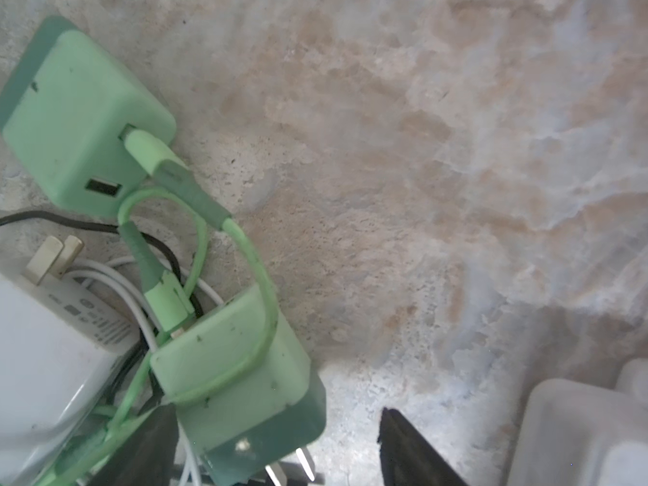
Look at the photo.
[request] If the camera image were flipped horizontally, on which side of the white charger at 20,368 would the green charger at 235,379 appear, right or left?
[reply] left
[request] To nest the green charger at 235,379 onto the white charger at 20,368, which horizontal direction must the green charger at 235,379 move as the camera sees it: left or right?
[reply] left
